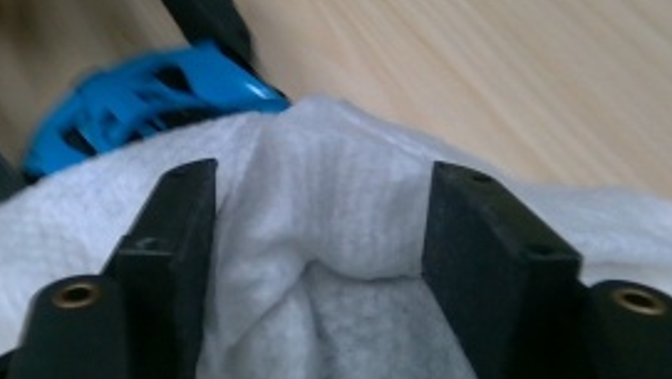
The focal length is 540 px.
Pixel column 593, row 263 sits 12.5 cm from the camera.
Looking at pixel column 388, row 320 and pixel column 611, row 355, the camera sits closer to pixel column 611, row 355.
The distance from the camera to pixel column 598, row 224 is 13.3 cm.
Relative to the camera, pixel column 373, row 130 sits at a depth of 12.1 cm.
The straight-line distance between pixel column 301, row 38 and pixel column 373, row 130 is 8.1 cm.
